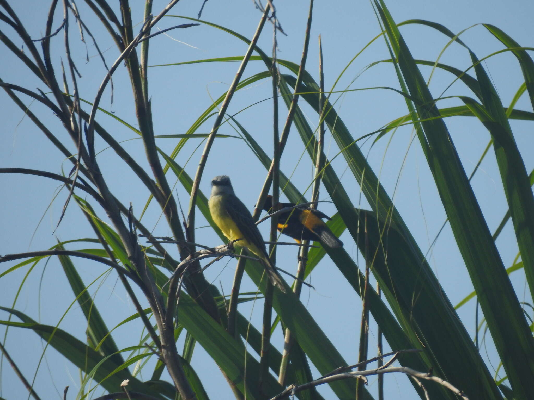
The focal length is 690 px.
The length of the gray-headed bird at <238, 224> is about 20.2 centimeters.
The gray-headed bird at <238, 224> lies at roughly 101.1 centimeters from the camera.
